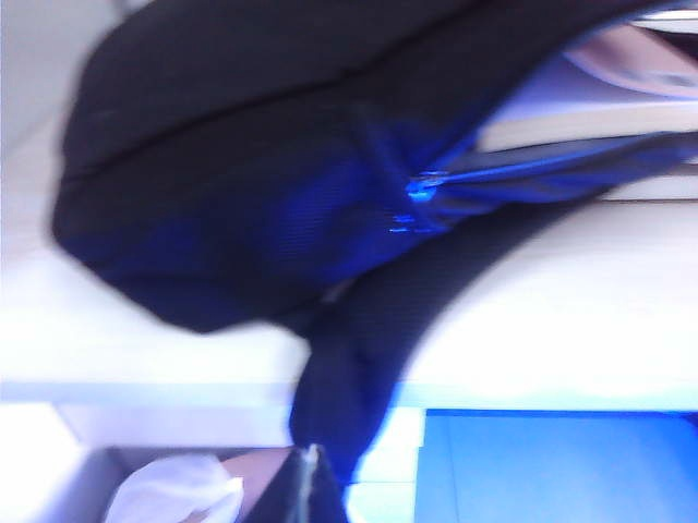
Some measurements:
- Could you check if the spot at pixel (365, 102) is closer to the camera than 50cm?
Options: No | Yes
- Yes
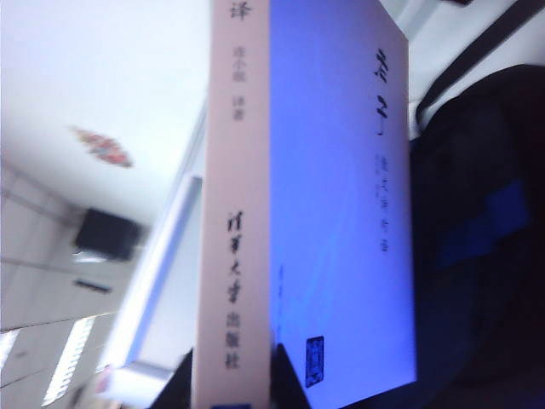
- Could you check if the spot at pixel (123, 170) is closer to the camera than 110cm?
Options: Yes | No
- No
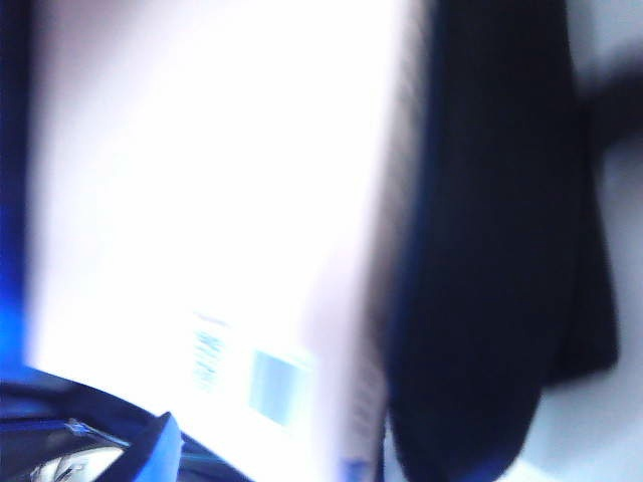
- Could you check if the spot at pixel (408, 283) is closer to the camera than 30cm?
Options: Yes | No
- Yes
